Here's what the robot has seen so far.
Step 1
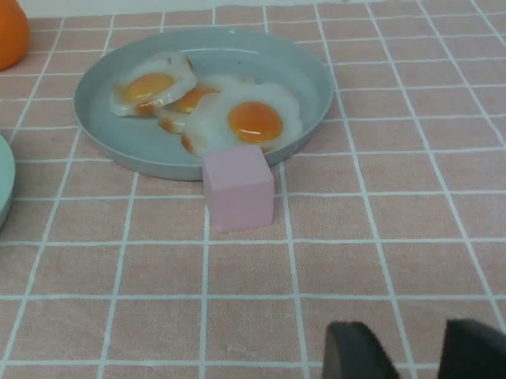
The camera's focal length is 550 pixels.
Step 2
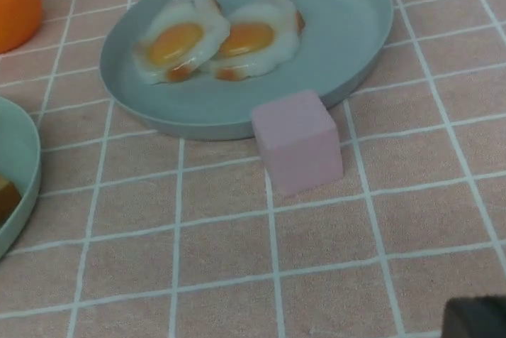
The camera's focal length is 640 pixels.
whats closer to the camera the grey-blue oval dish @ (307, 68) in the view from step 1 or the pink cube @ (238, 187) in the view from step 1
The pink cube is nearer the lens.

